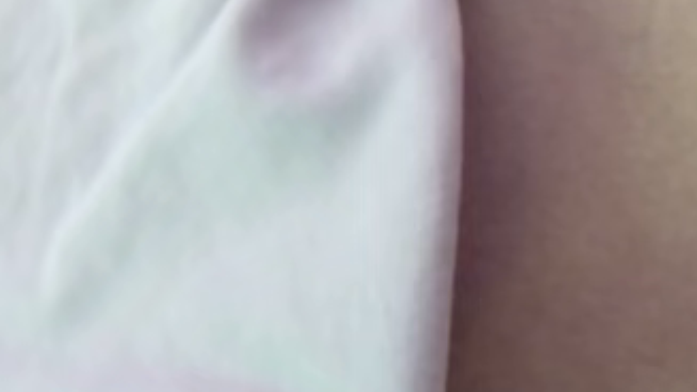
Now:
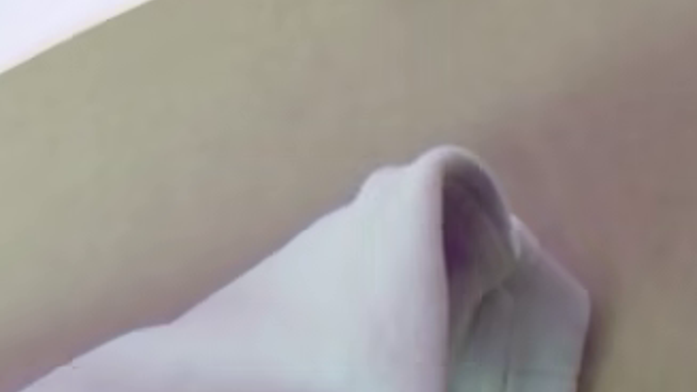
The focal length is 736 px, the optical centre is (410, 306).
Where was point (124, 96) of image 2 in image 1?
out of view
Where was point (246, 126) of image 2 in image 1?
out of view
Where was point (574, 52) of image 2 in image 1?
out of view
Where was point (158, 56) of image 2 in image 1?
out of view
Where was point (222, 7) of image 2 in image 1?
out of view
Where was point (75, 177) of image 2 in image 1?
out of view
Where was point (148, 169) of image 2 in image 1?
out of view
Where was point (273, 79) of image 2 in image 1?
out of view
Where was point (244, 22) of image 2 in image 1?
out of view
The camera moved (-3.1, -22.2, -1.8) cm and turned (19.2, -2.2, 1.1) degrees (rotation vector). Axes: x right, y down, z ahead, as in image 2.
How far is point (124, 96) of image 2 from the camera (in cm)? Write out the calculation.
Match in image 1: out of view, so can't triangulate
Estimated depth ≈ 26.4 cm
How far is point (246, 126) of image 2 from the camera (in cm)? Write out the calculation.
Match in image 1: out of view, so can't triangulate
Estimated depth ≈ 24.2 cm
